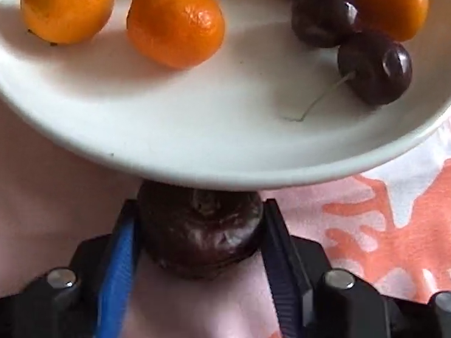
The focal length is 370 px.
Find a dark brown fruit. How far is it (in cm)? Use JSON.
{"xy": [193, 231], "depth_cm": 10.4}
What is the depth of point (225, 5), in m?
0.174
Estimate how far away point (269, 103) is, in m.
0.143
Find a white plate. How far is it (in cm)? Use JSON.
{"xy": [206, 126], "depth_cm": 13.6}
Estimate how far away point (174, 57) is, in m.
0.138
